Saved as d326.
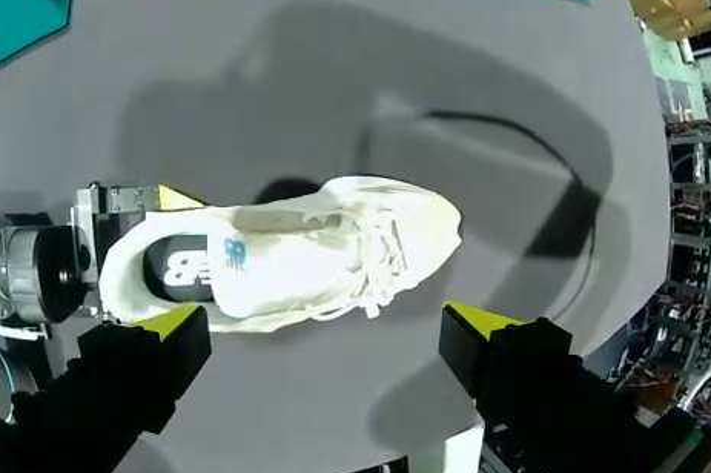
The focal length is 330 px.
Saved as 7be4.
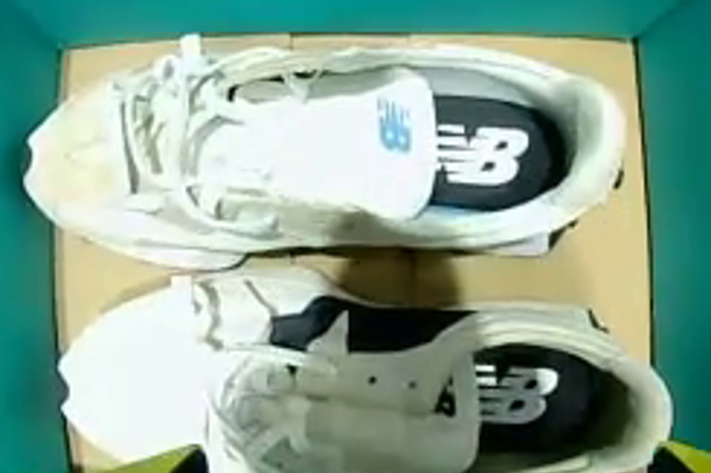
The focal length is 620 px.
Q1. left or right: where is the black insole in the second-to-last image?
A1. left

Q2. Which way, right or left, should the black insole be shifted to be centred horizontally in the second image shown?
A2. left

